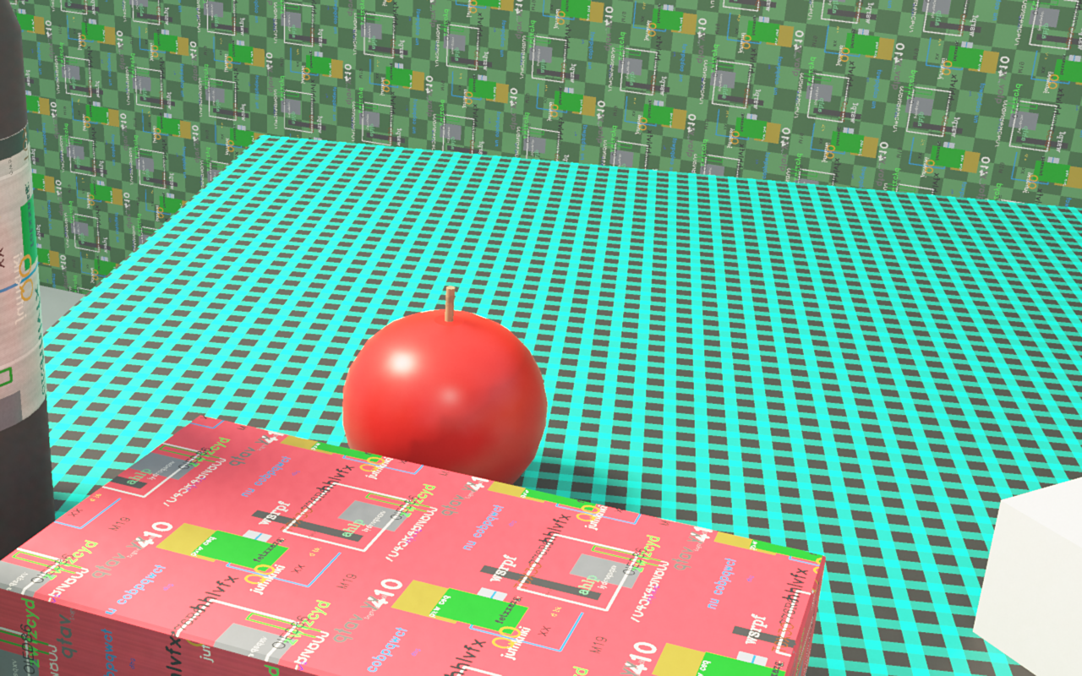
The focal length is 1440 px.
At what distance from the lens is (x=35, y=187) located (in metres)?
2.982

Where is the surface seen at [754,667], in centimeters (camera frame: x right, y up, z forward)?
(4.4, -6.9, 29.9)

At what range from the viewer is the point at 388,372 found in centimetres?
40.4

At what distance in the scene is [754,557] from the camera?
1.118 feet

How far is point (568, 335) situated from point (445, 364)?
16.4cm

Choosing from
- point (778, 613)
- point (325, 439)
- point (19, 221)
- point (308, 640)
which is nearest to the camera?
point (308, 640)

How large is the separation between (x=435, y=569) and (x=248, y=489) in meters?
0.058

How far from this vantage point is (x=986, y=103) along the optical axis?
2300mm

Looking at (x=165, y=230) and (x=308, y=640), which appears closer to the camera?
(x=308, y=640)

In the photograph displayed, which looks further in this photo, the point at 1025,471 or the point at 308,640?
the point at 1025,471

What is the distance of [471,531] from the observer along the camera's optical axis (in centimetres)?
34.3

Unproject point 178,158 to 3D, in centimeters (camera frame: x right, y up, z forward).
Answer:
(-71.5, 35.5, 284.2)

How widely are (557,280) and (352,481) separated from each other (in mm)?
268

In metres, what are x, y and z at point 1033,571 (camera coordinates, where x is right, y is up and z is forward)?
(0.125, -0.059, 0.365)

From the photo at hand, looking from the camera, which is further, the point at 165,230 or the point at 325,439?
the point at 165,230

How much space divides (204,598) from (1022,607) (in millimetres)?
205

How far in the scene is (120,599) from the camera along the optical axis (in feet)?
1.006

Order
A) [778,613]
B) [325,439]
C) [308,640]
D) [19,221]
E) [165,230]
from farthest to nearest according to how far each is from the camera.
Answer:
1. [165,230]
2. [325,439]
3. [19,221]
4. [778,613]
5. [308,640]

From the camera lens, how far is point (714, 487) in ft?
1.483

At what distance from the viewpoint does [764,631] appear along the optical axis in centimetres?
31.2

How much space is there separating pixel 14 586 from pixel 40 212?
112.82 inches

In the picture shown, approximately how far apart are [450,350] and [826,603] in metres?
0.125

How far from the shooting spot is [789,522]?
435 mm
